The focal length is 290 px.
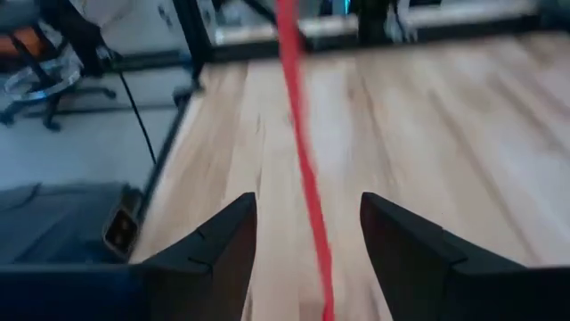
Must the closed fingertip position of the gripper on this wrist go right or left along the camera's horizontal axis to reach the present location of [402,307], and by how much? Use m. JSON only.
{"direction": "right", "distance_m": 0.022}

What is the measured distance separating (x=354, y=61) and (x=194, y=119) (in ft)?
1.071

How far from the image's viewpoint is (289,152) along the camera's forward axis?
409 mm

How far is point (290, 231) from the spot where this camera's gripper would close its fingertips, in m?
0.219

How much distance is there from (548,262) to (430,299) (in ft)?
0.984

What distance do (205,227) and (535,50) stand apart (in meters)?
0.705

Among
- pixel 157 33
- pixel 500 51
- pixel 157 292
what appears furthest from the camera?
pixel 157 33

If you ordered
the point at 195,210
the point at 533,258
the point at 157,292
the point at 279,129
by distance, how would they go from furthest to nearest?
the point at 279,129 → the point at 195,210 → the point at 533,258 → the point at 157,292

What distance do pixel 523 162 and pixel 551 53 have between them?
1.053 feet

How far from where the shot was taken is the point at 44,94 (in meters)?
1.762

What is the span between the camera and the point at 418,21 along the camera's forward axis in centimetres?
64.7

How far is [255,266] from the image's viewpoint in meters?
0.295

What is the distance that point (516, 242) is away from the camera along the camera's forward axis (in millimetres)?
285

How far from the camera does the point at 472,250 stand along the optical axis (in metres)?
0.064

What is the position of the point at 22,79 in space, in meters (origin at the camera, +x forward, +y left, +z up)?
(1.890, 1.716, 0.516)

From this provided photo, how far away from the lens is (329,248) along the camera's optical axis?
30.0 cm

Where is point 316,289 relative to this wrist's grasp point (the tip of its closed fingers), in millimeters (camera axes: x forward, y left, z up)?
(163, -21, -105)

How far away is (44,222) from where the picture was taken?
1.471ft

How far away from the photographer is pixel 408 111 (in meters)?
0.446

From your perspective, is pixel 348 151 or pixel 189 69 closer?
pixel 348 151

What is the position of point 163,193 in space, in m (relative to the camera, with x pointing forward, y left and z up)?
(0.377, 0.157, -0.045)

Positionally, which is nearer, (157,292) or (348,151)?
(157,292)

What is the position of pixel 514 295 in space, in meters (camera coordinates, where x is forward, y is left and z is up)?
(0.045, -0.036, -0.022)

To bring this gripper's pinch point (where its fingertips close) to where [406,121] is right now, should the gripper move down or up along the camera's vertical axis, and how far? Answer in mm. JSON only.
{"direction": "up", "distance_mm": 73}

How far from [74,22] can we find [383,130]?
609 mm

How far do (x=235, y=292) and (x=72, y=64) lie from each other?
2.487m

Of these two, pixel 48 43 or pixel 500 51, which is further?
pixel 48 43
